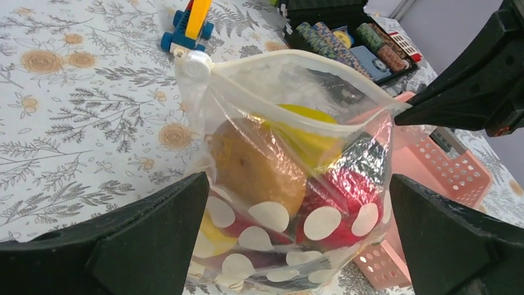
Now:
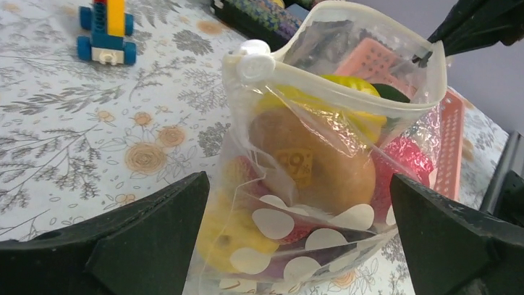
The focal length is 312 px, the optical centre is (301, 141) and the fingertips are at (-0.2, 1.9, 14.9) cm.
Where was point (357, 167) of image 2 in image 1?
[282, 175]
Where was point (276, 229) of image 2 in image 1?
[222, 219]
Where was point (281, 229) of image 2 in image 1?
[225, 219]
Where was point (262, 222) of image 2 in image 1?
[212, 209]
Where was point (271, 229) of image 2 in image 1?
[218, 217]
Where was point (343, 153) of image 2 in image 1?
[268, 158]
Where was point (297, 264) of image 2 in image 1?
[235, 260]
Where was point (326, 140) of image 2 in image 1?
[251, 142]
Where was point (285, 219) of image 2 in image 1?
[228, 211]
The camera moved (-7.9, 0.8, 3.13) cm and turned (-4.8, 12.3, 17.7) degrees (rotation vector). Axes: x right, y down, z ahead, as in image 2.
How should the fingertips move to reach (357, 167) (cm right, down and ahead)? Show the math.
In image 1: (282, 175)
Lens distortion: small
Corrected for the turn = (282, 175) rotated by (4.8, -12.3, -17.7) degrees = (222, 165)
Shift in x = 222 - 357 = -135 px
Pixels from centre = 222 - 301 = -79 px
Depth = (focal length * move right - pixels from centre * move ahead) / shift = (312 * (-7.9) - (-79) * 3.13) / (-135) = (-2464.8 - (-247.27)) / (-135) = -2217.53 / (-135) = 16.4 cm
Right of the camera = (x - centre x) * depth / focal length = (357 - 301) * 16.4 / 312 = 2.9 cm
Down from the camera = (y - centre y) * depth / focal length = (167 - 141) * 16.4 / 312 = 1.4 cm
Offset = (right, down, depth) - fingertips = (2.9, 1.4, 16.4) - (-0.2, 1.9, 14.9) = (3.1, -0.5, 1.5) cm
Between the fingers? maybe
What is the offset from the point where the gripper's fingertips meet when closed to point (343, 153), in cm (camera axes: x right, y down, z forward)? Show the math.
In image 1: (268, 158)
Lens distortion: small
Corrected for the turn = (268, 158) rotated by (4.8, -12.3, -17.7) degrees = (202, 153)
Shift in x = 202 - 343 = -141 px
Pixels from centre = 202 - 301 = -99 px
Depth = (focal length * move right - pixels from centre * move ahead) / shift = (312 * (-7.9) - (-99) * 3.13) / (-141) = (-2464.8 - (-309.87)) / (-141) = -2154.93 / (-141) = 15.3 cm
Right of the camera = (x - centre x) * depth / focal length = (343 - 301) * 15.3 / 312 = 2.1 cm
Down from the camera = (y - centre y) * depth / focal length = (153 - 141) * 15.3 / 312 = 0.6 cm
Offset = (right, down, depth) - fingertips = (2.1, 0.6, 15.3) - (-0.2, 1.9, 14.9) = (2.3, -1.3, 0.4) cm
Between the fingers? maybe
